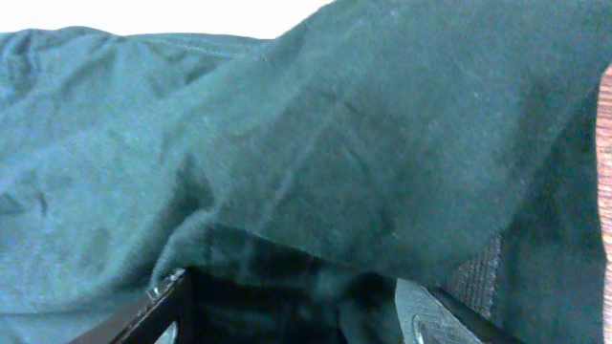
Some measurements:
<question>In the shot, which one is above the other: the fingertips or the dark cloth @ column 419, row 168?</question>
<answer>The dark cloth @ column 419, row 168.</answer>
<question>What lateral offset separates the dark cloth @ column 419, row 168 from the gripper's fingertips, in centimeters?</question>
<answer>3.1 cm right.</answer>
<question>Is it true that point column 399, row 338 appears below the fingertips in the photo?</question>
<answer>Yes.</answer>
